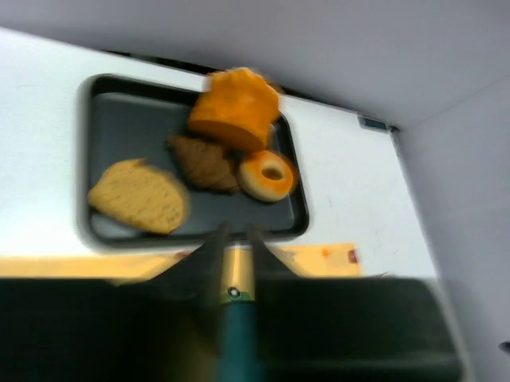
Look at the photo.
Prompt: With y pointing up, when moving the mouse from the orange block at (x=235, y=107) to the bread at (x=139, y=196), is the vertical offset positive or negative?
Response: Negative.

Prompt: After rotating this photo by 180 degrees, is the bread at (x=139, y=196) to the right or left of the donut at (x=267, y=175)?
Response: Right.

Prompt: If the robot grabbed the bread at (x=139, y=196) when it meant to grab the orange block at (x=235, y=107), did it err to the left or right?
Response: Left.

